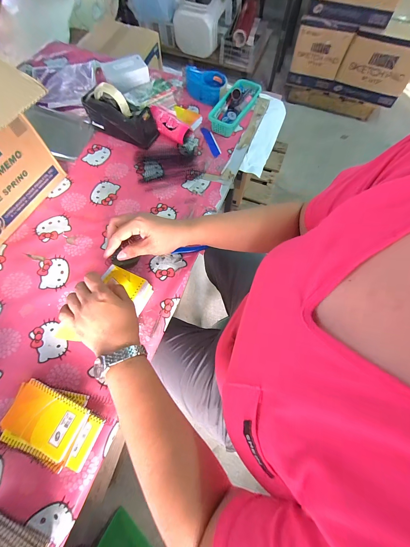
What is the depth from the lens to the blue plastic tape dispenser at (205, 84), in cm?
78.1
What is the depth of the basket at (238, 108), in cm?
74.6
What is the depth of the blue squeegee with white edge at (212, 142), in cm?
71.8
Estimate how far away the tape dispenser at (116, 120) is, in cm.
66.5
